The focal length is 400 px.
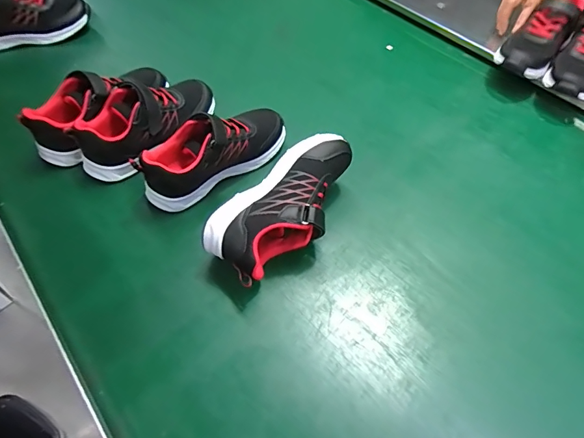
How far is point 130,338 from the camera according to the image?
1.381 ft

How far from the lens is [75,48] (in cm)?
79.4

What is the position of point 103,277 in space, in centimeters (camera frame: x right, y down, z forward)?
(-21.8, 6.9, 46.7)

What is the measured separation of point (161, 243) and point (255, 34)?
484mm

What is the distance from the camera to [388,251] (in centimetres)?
48.2

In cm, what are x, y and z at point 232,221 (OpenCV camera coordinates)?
(-6.3, 0.3, 42.9)

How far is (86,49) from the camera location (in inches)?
32.13

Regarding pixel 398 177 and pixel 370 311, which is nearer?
pixel 370 311

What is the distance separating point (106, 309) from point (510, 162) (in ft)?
1.839

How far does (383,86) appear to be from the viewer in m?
0.674

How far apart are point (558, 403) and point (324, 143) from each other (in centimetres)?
35.9

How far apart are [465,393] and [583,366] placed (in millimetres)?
128

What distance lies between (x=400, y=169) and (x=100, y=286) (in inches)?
16.35

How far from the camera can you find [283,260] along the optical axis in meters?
0.474

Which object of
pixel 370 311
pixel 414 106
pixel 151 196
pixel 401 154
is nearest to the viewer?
pixel 370 311

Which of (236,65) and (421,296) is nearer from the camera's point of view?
(421,296)

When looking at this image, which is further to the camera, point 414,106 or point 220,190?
point 414,106

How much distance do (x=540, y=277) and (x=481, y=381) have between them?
0.155m

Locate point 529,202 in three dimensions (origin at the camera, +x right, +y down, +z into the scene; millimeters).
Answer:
(316, -22, 516)

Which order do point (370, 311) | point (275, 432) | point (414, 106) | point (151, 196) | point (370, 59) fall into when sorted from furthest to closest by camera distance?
point (370, 59) → point (414, 106) → point (151, 196) → point (370, 311) → point (275, 432)

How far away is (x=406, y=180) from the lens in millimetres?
549

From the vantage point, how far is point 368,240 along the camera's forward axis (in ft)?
1.610

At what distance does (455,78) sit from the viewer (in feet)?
2.246
